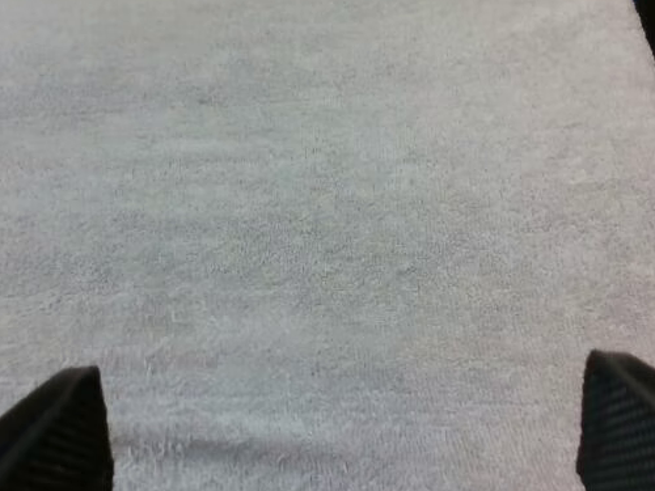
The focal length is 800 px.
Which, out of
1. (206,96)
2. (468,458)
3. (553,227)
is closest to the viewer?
(468,458)

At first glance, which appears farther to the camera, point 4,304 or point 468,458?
point 4,304

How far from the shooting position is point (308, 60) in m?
0.55

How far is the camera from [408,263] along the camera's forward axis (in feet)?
1.39

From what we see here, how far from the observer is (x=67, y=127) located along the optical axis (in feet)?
1.75

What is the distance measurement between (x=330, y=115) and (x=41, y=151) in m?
0.19

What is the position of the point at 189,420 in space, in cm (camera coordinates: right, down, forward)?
(-6.5, 8.2, 37.2)

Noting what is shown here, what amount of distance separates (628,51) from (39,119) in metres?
0.39

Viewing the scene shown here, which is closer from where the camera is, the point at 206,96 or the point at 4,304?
the point at 4,304

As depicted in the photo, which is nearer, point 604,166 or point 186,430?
point 186,430

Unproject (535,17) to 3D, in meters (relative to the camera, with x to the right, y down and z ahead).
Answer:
(0.143, -0.157, 0.558)

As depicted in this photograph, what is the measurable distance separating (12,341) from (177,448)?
0.12 meters

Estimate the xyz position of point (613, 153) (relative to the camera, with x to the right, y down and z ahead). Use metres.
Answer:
(0.162, -0.052, 0.462)

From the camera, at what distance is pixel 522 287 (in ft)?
1.33

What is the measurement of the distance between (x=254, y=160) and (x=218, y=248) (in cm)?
7.3

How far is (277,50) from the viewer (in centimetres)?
56.7

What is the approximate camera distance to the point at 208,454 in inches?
14.14

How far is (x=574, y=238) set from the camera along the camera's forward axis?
42.3cm

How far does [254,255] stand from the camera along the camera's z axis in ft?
1.44

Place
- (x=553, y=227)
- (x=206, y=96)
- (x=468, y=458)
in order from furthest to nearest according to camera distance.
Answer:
(x=206, y=96), (x=553, y=227), (x=468, y=458)

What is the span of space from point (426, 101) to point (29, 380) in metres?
0.29

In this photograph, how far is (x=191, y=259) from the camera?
0.44m

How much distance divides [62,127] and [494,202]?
11.43 inches
